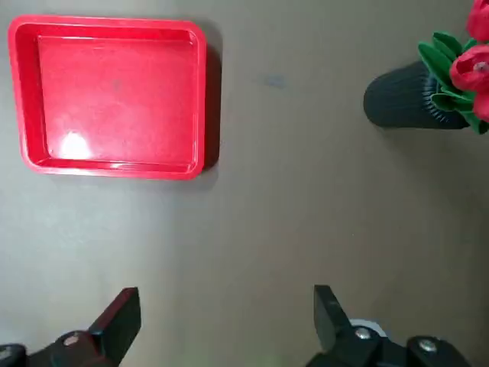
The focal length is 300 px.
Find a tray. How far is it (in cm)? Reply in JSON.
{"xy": [111, 96], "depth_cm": 53.3}
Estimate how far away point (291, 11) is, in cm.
49.8
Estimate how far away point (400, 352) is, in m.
0.09
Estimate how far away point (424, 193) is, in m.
0.55
